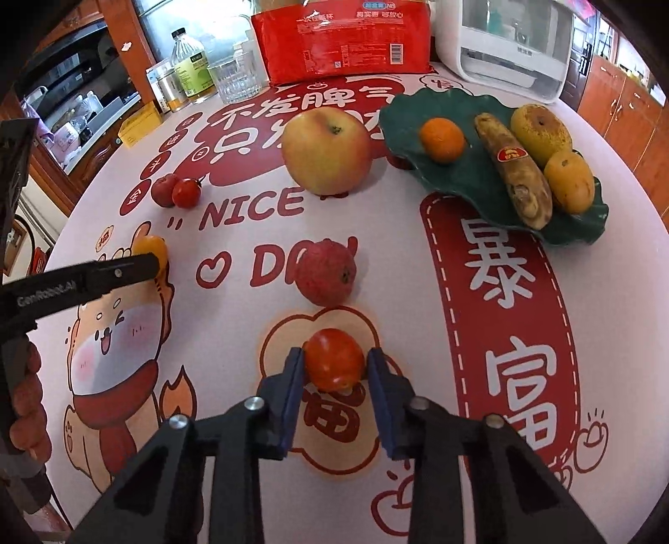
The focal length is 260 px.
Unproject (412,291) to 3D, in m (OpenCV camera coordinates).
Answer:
(0.044, 0.002, 0.143)

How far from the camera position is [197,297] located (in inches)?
6.24

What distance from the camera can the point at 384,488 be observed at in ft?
0.32

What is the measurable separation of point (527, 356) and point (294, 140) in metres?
0.20

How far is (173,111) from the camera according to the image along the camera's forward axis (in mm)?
398

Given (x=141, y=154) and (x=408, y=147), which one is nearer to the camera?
(x=408, y=147)

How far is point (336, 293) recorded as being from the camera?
0.13 metres

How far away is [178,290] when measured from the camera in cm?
16.4

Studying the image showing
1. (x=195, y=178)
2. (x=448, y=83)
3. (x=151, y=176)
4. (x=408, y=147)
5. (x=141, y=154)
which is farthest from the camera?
(x=141, y=154)

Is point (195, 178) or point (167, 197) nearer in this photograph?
point (167, 197)

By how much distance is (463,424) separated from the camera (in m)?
0.07

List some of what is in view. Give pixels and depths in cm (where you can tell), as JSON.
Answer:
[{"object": "rough red fruit", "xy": [328, 272], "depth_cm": 12.4}, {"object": "small red tomato", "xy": [334, 356], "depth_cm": 11.1}, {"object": "large apple", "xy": [326, 151], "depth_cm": 14.2}, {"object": "red package", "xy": [343, 37]}, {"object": "green leaf-shaped plate", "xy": [472, 176], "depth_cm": 16.9}, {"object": "white appliance", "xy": [509, 50]}]

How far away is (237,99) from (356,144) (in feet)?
1.12

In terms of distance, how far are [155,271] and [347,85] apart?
365mm

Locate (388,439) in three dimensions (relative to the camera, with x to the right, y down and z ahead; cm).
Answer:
(1.7, 4.8, 7.0)

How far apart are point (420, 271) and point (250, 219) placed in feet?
0.42

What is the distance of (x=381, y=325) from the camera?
0.448 ft

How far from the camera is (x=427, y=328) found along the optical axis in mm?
132
